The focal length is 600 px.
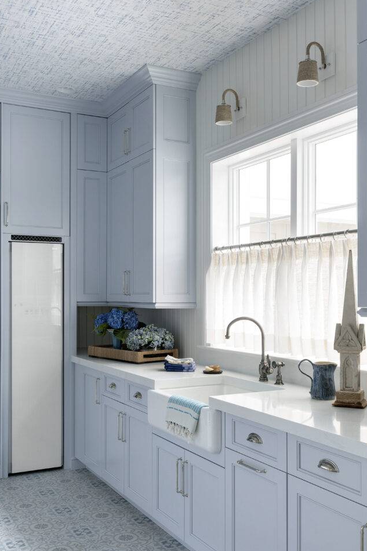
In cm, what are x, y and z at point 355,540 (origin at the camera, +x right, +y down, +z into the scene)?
(54, 84, 187)

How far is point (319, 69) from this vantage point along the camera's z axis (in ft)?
9.39

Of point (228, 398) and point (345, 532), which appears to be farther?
point (228, 398)

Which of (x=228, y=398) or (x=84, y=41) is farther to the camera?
(x=84, y=41)

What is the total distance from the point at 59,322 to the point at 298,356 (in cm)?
203

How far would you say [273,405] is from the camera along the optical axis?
95.4 inches

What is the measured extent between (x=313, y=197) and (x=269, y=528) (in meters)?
1.66

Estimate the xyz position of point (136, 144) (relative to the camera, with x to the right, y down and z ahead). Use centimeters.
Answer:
(-33, -91, 414)

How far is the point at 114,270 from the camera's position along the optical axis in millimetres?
4444

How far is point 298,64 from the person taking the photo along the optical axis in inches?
110

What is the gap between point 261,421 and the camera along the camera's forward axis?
227 cm

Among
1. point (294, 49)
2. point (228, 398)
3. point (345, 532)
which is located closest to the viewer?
point (345, 532)

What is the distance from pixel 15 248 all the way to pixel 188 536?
2391 mm

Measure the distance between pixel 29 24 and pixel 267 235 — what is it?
68.5 inches

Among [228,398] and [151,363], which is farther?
[151,363]

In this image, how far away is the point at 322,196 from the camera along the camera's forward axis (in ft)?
10.1

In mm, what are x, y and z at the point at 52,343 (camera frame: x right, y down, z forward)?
(-975, 504, 4397)

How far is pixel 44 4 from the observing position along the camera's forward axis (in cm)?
300

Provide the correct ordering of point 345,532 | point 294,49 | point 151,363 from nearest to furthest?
point 345,532
point 294,49
point 151,363

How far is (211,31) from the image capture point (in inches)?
131

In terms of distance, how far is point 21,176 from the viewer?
436 centimetres

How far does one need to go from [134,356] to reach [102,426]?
52 centimetres

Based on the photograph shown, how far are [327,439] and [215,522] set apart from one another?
37.8 inches
